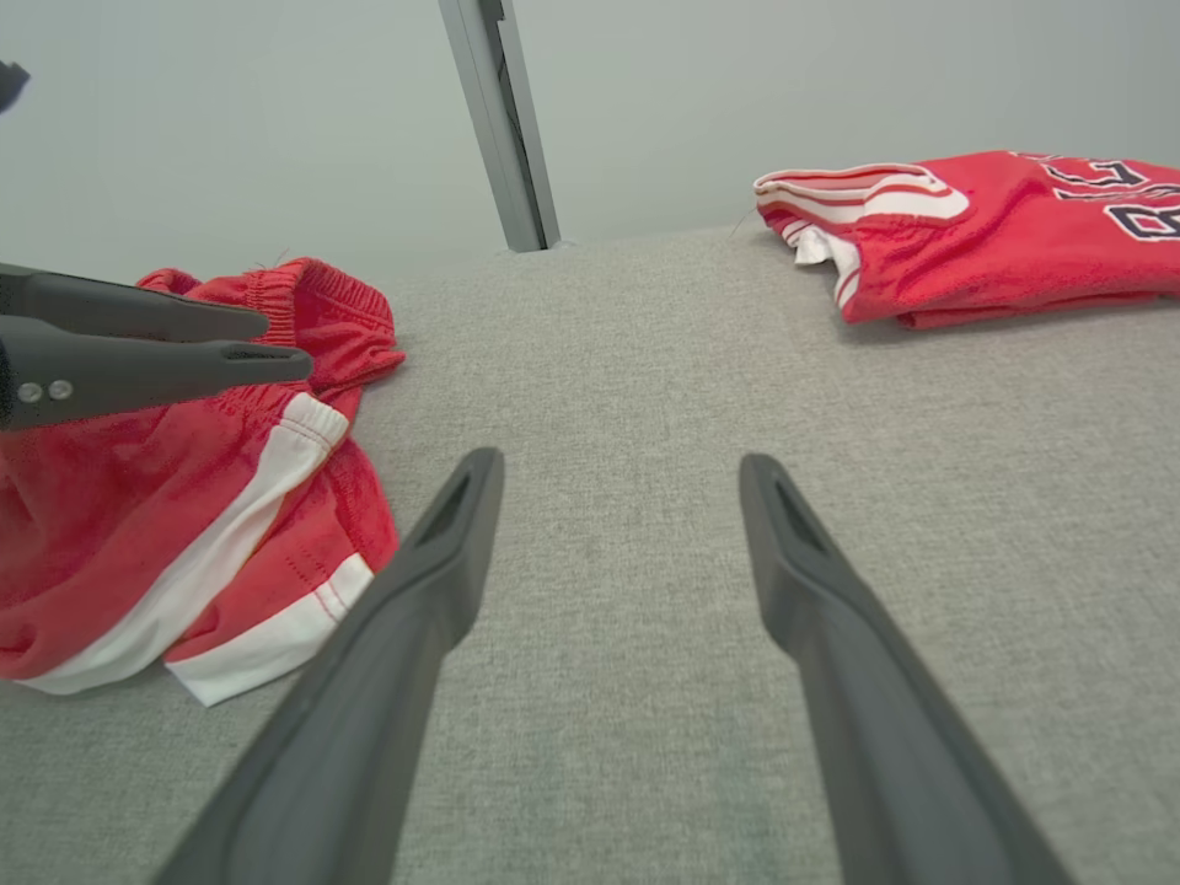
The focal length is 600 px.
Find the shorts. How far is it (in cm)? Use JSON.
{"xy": [113, 541], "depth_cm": 17.9}
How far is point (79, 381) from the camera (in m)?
0.151
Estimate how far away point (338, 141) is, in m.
0.620
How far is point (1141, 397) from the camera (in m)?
0.227
